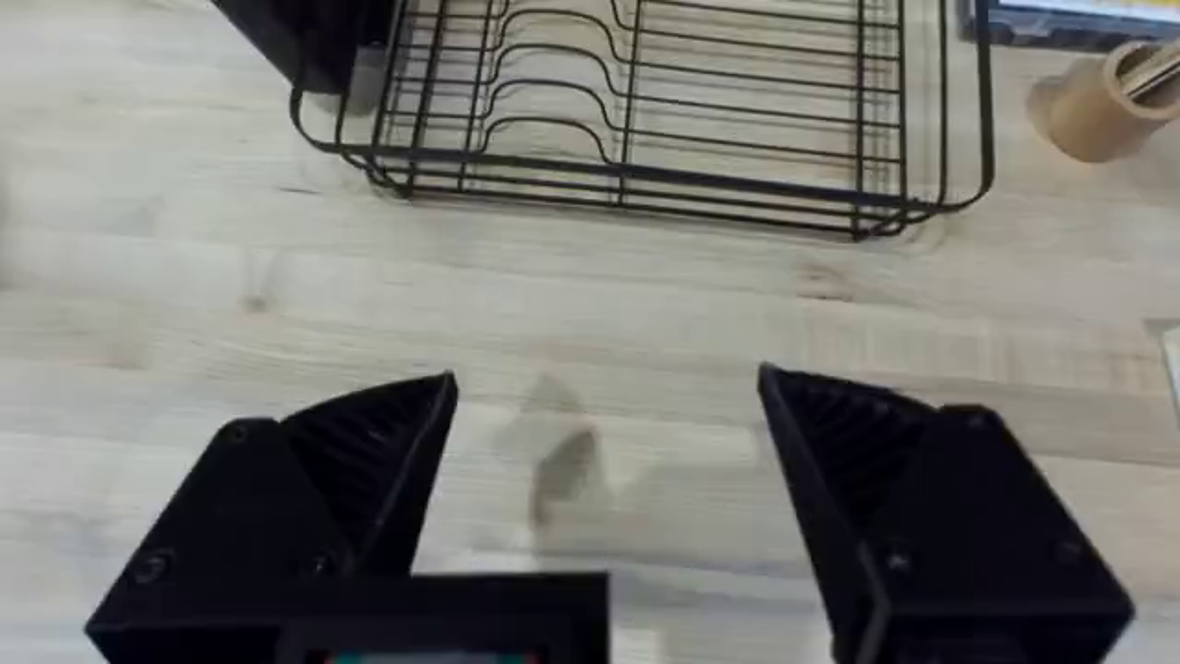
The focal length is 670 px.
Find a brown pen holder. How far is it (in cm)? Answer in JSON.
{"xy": [1107, 93], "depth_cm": 43.5}
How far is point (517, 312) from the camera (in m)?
0.45
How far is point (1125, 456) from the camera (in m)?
0.43
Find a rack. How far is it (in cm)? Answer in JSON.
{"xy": [644, 93], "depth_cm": 49.2}
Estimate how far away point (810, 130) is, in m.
0.48
